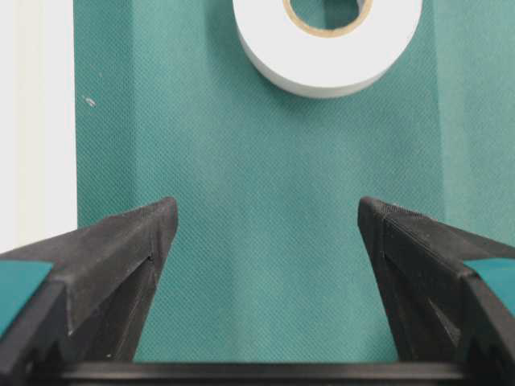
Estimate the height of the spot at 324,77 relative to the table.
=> 0.7 in
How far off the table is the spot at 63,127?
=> 1.6 in
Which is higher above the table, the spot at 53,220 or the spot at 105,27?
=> the spot at 53,220
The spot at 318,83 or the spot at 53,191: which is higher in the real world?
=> the spot at 53,191
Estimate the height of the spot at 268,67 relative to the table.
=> 0.8 in
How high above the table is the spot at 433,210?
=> 0.0 in
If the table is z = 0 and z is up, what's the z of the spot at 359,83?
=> 0.7 in
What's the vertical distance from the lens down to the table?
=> 8.5 in
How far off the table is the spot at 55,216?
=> 1.5 in
